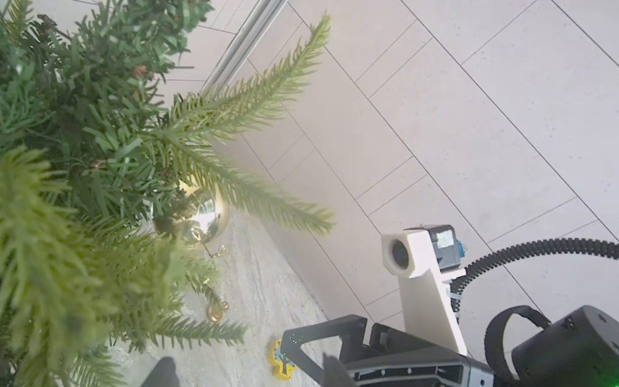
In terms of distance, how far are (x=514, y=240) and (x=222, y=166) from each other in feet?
1.90

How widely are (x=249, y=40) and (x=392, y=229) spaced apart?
44.2 cm

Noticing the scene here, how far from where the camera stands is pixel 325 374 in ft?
0.30

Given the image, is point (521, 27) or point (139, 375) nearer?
point (139, 375)

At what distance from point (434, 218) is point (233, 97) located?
531 millimetres

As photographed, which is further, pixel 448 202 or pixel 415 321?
pixel 448 202

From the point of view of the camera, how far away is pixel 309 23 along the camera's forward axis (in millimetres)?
617

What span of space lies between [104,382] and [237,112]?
0.505 feet

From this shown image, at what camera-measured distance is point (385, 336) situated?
0.26 m

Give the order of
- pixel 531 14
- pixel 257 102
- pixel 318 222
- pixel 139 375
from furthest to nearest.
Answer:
pixel 531 14
pixel 139 375
pixel 257 102
pixel 318 222

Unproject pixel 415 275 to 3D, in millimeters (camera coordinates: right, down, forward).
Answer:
(76, 57, 275)

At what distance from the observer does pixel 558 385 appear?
0.772ft

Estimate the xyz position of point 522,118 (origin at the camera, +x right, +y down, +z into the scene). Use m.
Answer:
(0.302, -0.105, 0.546)

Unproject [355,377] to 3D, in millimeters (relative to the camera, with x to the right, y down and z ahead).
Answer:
(25, 102, 212)

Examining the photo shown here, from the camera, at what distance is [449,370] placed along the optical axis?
0.21 meters

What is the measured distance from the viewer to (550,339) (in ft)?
0.81

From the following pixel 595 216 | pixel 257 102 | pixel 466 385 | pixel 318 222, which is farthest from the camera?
pixel 595 216

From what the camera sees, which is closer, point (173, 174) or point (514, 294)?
point (173, 174)

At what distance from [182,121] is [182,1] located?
0.187ft

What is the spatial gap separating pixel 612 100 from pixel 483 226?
0.22 metres

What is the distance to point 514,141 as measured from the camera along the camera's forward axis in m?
0.56

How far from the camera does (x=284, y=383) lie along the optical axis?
21.02 inches

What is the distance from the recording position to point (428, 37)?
55.9 cm
